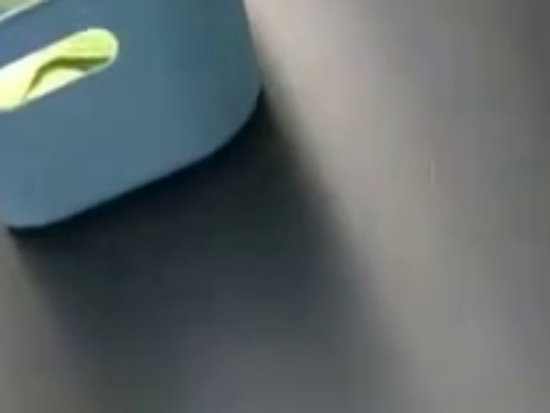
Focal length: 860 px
What's the camera depth reading for the point at (x=183, y=181)? (in mm) Format: JSON
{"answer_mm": 412}
Quick one: depth of the point at (x=300, y=183)? (in mm) Format: JSON
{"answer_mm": 387}
Range to the point at (x=120, y=221)? (in mm) Format: JSON
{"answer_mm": 408}
quick q: the point at (x=548, y=353) under 500 mm from the cam? Format: JSON
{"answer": true}
checking depth order, the point at (x=368, y=86) or the point at (x=424, y=411) nearer the camera? Format: JSON
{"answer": "point at (x=424, y=411)"}
Checking: how far is the point at (x=107, y=276) from my camera right now? (in mm) Format: JSON
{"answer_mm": 385}
